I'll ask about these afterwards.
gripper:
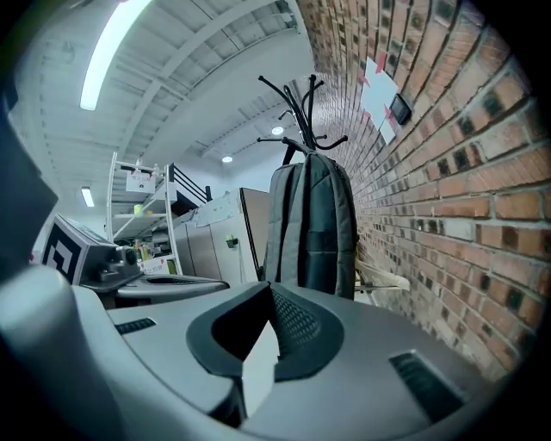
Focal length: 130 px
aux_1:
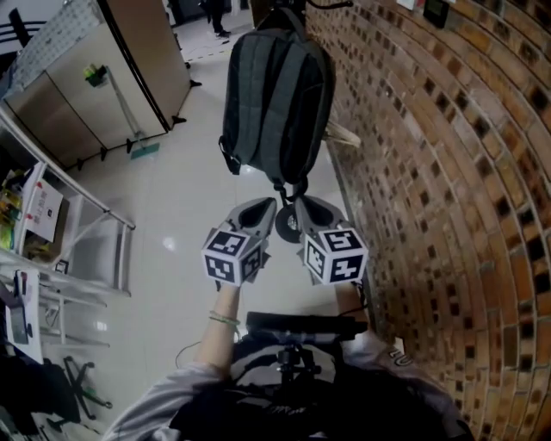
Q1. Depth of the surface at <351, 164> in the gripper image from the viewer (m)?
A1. roughly 1.14 metres

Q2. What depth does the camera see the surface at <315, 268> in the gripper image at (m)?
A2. roughly 0.25 metres

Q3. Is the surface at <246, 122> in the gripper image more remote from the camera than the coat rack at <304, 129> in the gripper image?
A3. yep

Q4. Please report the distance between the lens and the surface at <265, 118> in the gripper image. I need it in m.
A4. roughly 4.32 metres

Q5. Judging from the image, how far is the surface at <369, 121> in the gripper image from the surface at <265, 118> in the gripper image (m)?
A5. roughly 5.17 metres

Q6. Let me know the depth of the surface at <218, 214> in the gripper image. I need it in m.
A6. roughly 2.17 metres

